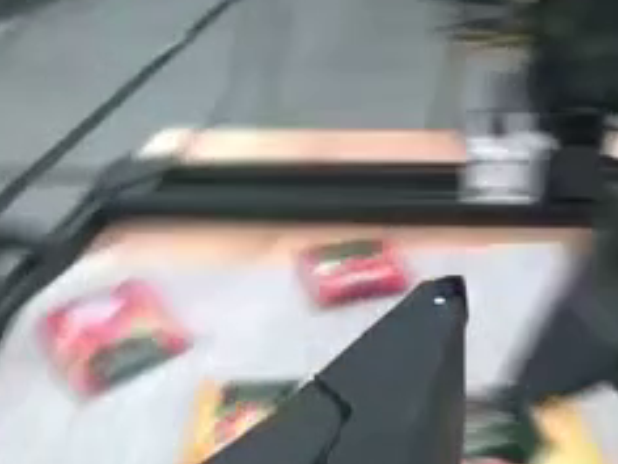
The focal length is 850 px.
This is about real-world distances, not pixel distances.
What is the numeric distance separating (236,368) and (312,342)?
4.7 centimetres

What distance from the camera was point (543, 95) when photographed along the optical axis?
59.9 centimetres

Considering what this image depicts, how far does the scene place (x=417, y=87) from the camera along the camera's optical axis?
315.3cm

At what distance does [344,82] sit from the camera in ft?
10.739

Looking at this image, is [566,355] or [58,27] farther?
[58,27]

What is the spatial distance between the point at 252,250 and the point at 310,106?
250.2cm

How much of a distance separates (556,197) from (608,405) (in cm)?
20.5

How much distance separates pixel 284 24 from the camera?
155.92 inches

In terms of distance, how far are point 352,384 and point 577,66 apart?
0.536 m

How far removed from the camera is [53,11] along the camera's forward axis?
14.464 feet

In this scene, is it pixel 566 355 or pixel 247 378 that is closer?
pixel 566 355

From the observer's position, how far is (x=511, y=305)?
541 millimetres

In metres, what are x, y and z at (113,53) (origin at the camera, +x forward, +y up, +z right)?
(3.768, 0.766, -0.809)

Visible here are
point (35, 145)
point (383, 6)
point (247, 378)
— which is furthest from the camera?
point (383, 6)

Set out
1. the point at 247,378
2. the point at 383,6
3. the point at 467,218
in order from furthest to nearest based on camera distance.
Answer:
the point at 383,6
the point at 467,218
the point at 247,378

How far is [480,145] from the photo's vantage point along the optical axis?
705 millimetres

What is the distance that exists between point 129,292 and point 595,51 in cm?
35.1

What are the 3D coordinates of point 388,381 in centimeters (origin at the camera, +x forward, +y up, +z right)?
(7.6, -1.3, 0.7)

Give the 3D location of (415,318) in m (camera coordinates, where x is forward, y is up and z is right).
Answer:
(0.090, -0.009, 0.011)

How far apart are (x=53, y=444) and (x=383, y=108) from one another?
8.576ft

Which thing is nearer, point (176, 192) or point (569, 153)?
point (569, 153)

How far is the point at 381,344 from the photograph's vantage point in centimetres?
8.5

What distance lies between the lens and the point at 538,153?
25.57 inches
